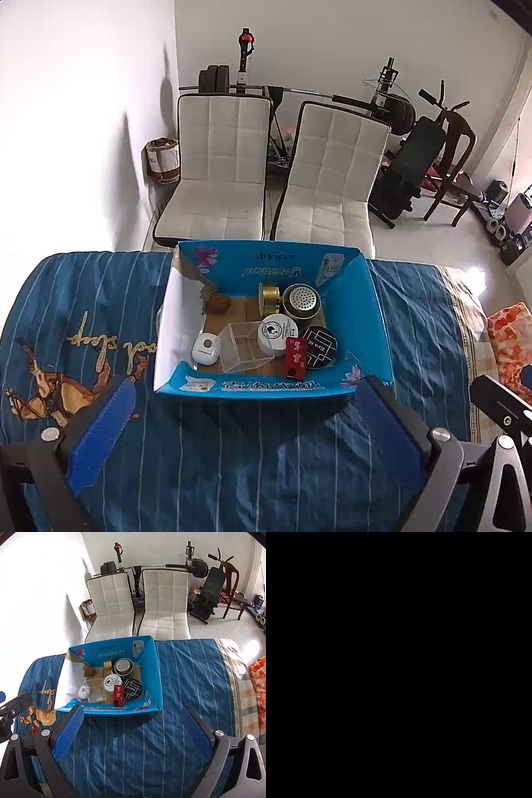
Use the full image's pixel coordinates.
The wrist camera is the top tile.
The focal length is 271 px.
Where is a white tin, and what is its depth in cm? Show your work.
Position in the image: (278, 334)
Endpoints: (262, 350), (287, 317)
Size in pixels = sqrt((287 - 262)^2 + (350 - 317)^2) = 41 px
True size ≈ 7.3 cm
Depth = focal length * true size / size in pixels = 271 * 7.3 / 41 = 48.3 cm
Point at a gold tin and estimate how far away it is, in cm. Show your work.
Position in the image: (269, 296)
Endpoints: (269, 283), (269, 315)
Size in pixels = 315 - 283 = 32 px
True size ≈ 5.5 cm
Depth = focal length * true size / size in pixels = 271 * 5.5 / 32 = 46.6 cm
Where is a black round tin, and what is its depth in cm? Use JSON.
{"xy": [320, 347], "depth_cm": 45.1}
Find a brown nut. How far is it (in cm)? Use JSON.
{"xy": [218, 303], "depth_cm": 49.0}
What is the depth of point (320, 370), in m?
0.446
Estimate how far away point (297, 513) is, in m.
0.338
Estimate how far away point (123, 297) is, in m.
0.512
